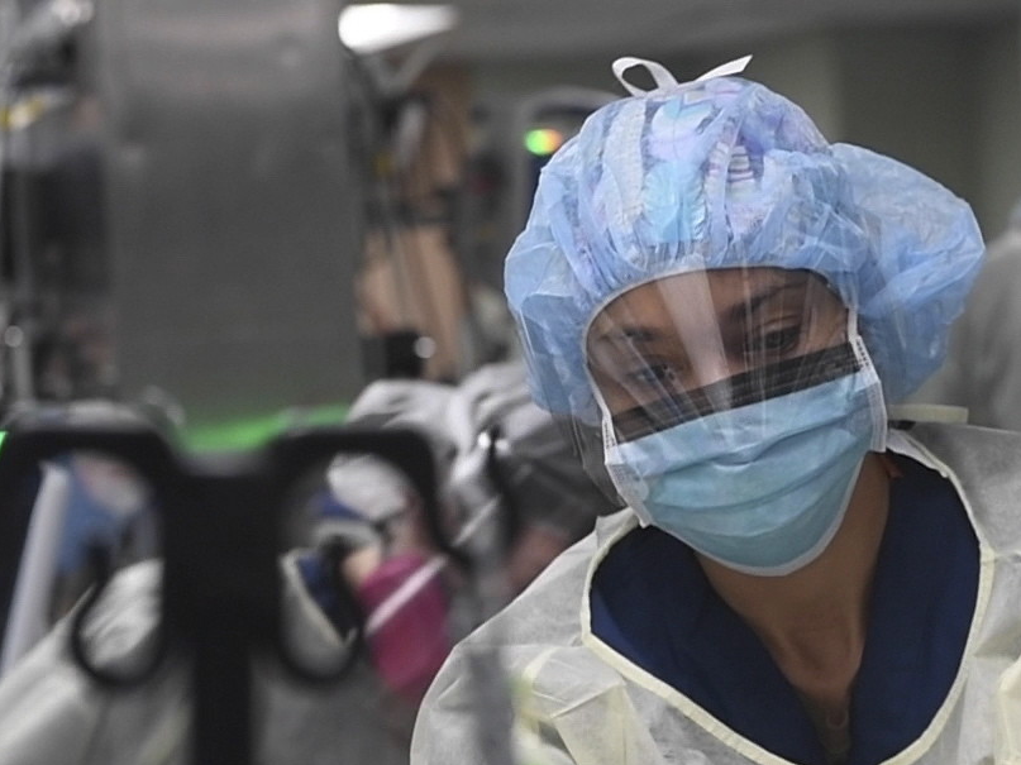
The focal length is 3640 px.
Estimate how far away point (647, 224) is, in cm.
195.8
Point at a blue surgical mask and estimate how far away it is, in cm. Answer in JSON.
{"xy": [754, 463], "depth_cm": 198.0}
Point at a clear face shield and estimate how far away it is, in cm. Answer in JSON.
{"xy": [735, 411], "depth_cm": 197.9}
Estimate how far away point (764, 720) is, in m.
2.029
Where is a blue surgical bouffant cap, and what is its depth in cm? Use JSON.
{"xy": [733, 219], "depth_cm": 196.0}
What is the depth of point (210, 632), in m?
1.226
